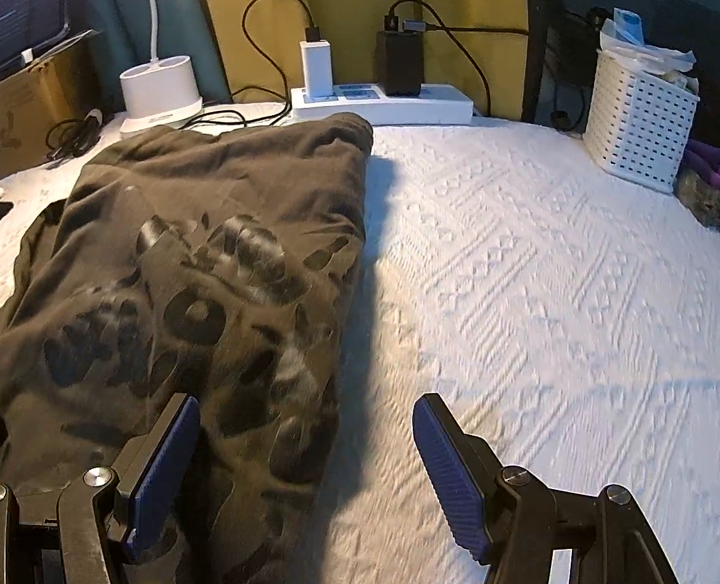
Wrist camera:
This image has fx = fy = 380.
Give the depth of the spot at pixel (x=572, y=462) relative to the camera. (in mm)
About 135 mm
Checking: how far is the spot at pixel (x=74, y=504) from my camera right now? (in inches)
About 2.0 in
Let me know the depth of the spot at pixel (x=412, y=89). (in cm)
About 34.8 cm
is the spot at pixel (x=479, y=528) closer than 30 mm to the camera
No
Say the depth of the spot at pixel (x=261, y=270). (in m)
About 0.164 m
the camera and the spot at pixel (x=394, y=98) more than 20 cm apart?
Yes
